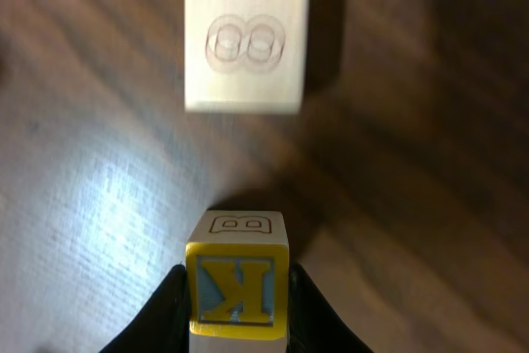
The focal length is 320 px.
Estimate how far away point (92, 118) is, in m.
0.115
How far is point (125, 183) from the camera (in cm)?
12.0
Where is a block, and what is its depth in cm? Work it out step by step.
Position in the image: (245, 33)
Opposite edges: (185, 56), (305, 56)
Apparent size = 305 - 185 = 120 px
True size ≈ 2.9 cm
Depth = focal length × true size / apparent size = 320 × 2.9 / 120 = 7.7 cm
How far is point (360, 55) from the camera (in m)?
0.103
